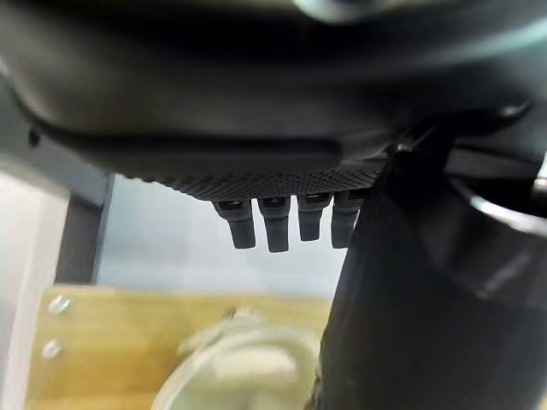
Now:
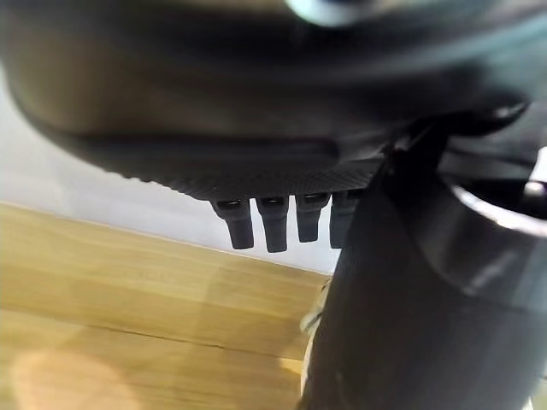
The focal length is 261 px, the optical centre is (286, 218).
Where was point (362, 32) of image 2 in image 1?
on the gripper
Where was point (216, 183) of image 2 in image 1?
on the gripper
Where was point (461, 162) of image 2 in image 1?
moved
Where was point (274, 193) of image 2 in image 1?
on the gripper
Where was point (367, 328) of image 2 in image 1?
on the gripper
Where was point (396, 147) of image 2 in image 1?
on the gripper
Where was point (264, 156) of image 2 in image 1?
on the gripper
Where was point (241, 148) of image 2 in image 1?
on the gripper
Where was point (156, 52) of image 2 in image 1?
on the gripper
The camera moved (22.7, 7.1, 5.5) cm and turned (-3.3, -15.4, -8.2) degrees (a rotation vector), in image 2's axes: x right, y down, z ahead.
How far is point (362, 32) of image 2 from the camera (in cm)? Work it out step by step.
In image 1: it moves with the camera, so can't triangulate
Depth by eye ≈ 4.5 cm
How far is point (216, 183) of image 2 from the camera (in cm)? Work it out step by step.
In image 1: it moves with the camera, so can't triangulate
Depth by eye ≈ 8.0 cm
